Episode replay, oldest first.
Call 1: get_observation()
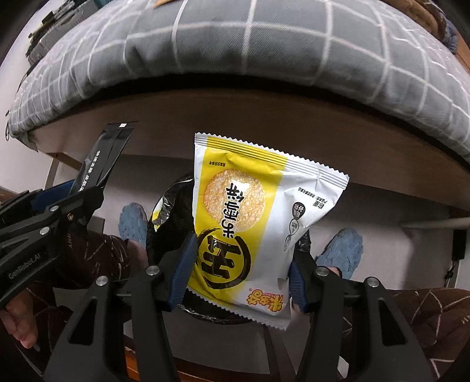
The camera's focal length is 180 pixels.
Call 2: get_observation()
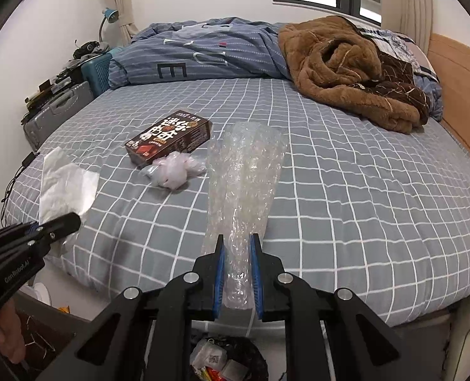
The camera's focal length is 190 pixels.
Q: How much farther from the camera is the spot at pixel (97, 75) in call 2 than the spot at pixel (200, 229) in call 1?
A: 0.679 m
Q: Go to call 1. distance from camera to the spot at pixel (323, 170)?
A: 0.090 m
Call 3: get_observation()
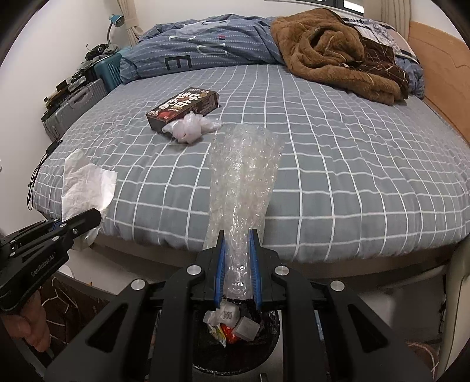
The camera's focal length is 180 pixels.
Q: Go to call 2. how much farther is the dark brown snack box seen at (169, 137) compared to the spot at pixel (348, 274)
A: 0.135 m
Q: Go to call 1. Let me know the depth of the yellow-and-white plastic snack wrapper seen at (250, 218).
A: 0.102 m
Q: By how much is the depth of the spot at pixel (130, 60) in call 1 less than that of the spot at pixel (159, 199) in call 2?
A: 0.194 m
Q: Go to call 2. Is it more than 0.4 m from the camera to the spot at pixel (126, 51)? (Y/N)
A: Y
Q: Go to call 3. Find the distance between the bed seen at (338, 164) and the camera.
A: 0.267 m
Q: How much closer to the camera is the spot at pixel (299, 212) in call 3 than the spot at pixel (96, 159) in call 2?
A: 0.148 m
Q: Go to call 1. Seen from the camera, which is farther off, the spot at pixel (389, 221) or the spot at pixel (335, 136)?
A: the spot at pixel (389, 221)
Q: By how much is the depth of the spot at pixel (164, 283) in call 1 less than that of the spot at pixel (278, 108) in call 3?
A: 0.328 m
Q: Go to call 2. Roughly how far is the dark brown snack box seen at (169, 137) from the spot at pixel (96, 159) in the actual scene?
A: 0.220 m
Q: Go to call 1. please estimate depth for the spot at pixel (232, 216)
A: 0.105 m
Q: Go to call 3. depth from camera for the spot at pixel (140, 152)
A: 0.328 m
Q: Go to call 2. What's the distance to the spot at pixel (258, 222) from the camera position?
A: 0.114 m
